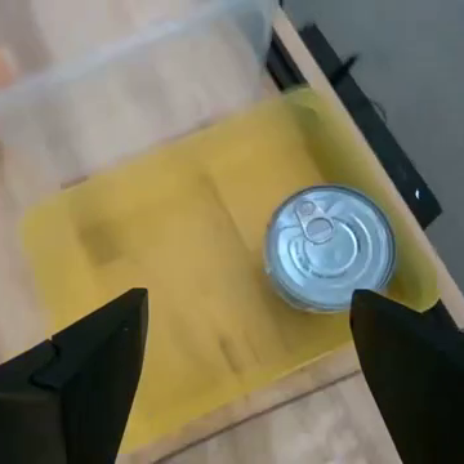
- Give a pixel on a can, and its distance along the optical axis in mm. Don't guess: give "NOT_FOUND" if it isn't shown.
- (329, 249), 285 mm
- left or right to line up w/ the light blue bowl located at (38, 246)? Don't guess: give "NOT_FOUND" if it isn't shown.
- NOT_FOUND
